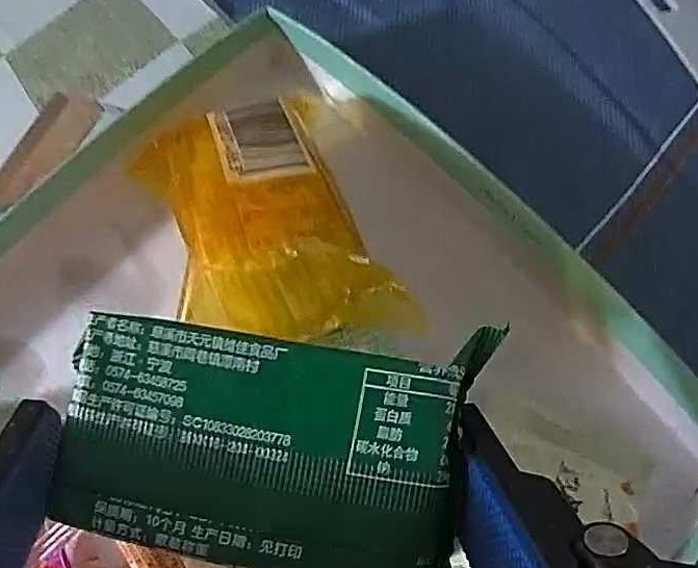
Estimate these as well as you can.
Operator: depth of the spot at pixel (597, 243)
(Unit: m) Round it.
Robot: 0.22 m, roughly.
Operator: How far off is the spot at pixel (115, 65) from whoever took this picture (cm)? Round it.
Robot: Roughly 24 cm.
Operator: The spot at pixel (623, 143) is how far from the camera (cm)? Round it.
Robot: Maybe 23 cm.
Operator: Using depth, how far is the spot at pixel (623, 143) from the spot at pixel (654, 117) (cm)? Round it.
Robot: 2 cm or so.
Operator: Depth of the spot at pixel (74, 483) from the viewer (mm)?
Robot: 99 mm or so.
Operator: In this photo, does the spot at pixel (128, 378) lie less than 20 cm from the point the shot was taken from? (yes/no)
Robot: Yes.
